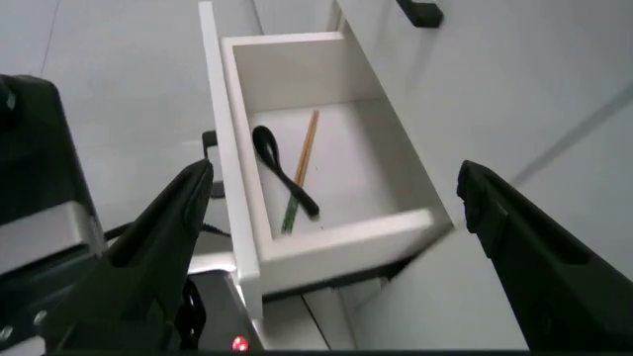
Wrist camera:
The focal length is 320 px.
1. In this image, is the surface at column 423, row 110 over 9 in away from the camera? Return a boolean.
True
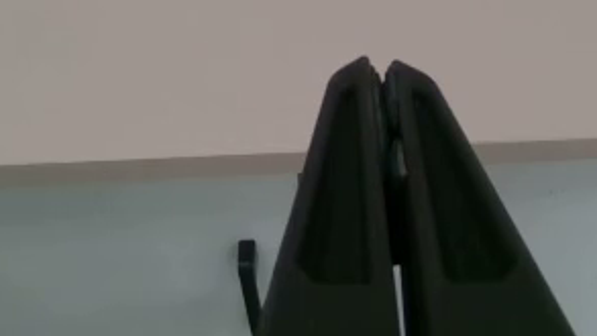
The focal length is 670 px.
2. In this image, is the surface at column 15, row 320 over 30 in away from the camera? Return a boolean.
False
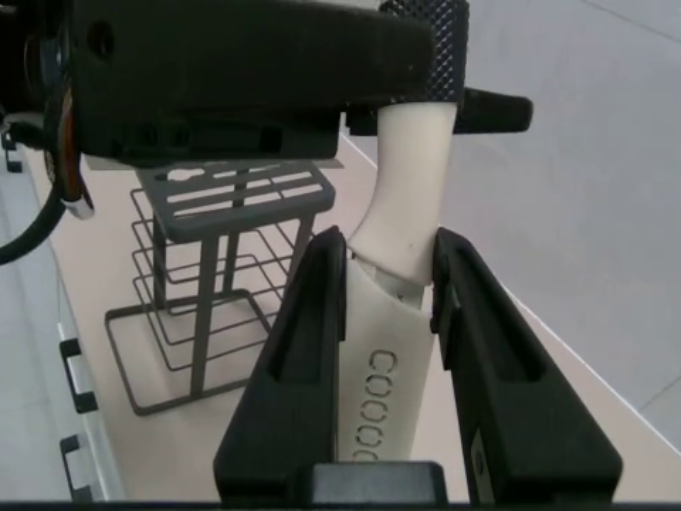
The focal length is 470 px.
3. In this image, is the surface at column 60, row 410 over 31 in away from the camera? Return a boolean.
True
